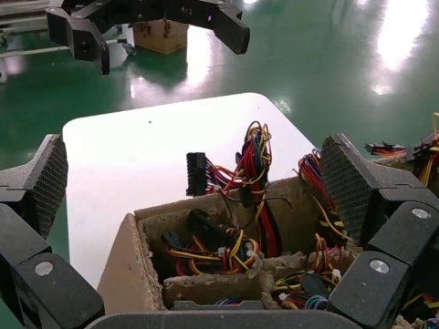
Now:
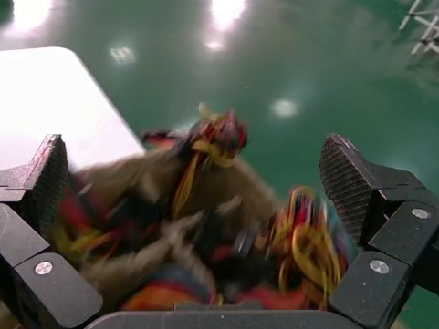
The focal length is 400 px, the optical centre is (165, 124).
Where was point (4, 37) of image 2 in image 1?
[182, 93]
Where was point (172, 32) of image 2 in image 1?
[339, 76]
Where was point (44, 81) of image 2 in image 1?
[243, 121]
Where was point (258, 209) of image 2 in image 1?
out of view
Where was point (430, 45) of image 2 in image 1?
out of view
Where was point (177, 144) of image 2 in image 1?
[409, 151]
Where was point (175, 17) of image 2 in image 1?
[341, 62]
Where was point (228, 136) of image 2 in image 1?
out of view
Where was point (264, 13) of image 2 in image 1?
out of view
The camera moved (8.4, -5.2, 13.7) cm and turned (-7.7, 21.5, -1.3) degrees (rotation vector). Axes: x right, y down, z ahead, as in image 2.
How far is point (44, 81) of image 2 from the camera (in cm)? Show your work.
In image 1: (243, 121)
Lens distortion: small
With the camera's turn undone = (243, 121) rotated by (7.7, -21.5, 1.3) degrees = (92, 66)
Disparity in x = 92 - 44 = 48 px
Pixels from centre = 92 - 165 = -73 px
Depth = (focal length * move right - pixels from centre * move ahead) / disparity = (400 * 8.4 - (-73) * 13.7) / 48 = (3360 - (-1000.1)) / 48 = 4360.1 / 48 = 90.8 cm
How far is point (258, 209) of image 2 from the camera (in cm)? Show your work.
In image 1: out of view, so can't triangulate
Estimated depth ~ 38.7 cm
